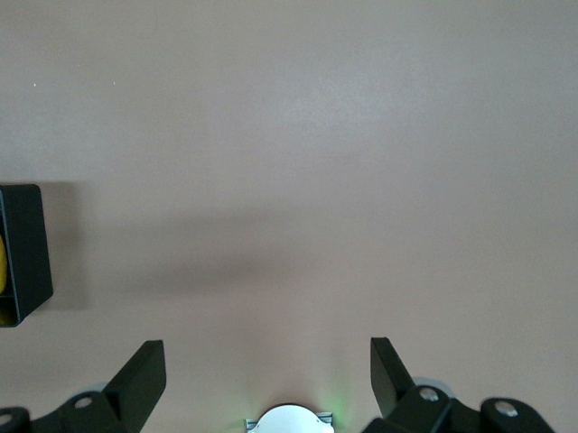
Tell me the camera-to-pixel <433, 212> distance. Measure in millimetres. 660 mm
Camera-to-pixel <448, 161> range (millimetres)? 643 mm
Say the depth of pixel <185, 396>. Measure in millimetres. 729 mm
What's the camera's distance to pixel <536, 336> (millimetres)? 709 mm
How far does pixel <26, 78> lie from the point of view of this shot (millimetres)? 608 mm
